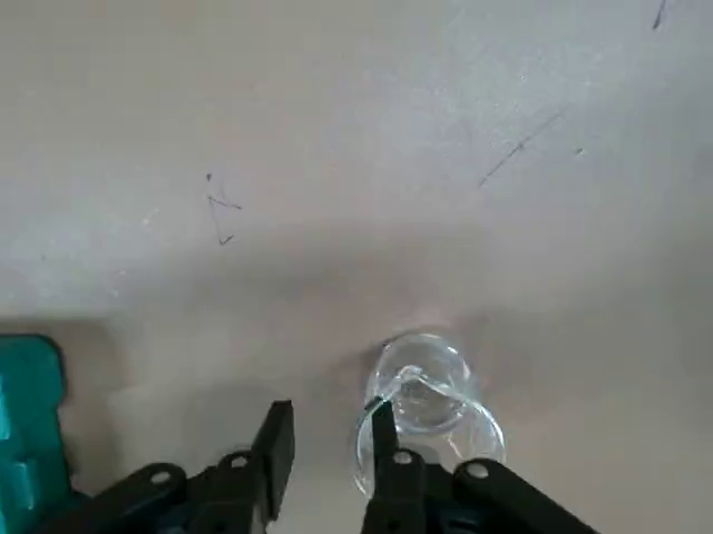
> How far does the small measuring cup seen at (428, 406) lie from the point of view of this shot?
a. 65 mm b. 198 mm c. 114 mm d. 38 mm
b
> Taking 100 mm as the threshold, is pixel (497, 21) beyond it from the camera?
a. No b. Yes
b
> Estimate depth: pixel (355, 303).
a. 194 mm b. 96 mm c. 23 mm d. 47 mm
a
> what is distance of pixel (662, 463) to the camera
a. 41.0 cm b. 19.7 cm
b
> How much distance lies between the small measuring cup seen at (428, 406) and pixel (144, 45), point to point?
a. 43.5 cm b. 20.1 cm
b
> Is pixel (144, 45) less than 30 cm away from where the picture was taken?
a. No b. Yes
b
